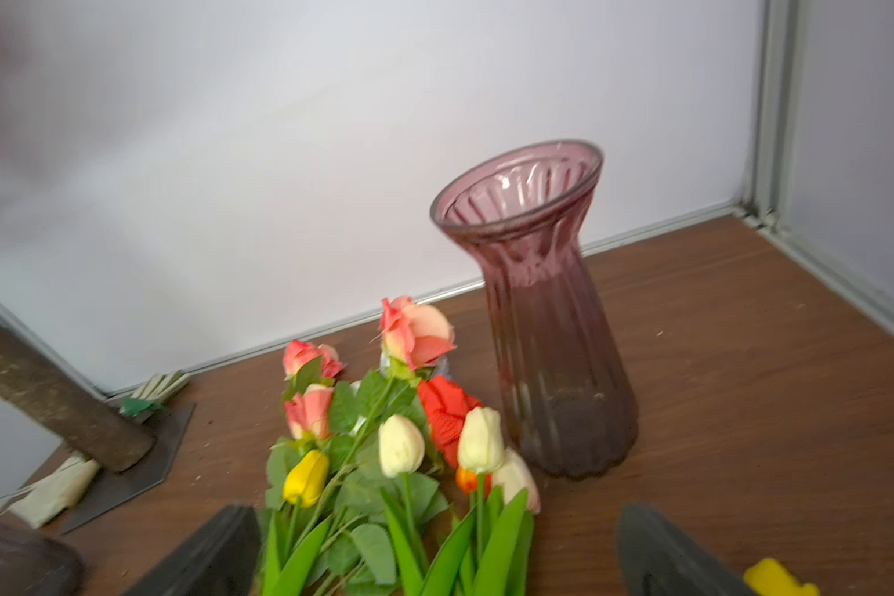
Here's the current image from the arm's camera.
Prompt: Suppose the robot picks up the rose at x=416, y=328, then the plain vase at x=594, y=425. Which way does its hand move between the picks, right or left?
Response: Right.

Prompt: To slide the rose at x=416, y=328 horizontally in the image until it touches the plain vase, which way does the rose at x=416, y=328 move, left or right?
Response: Right.

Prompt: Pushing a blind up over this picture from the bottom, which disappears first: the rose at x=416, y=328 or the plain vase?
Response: The plain vase.

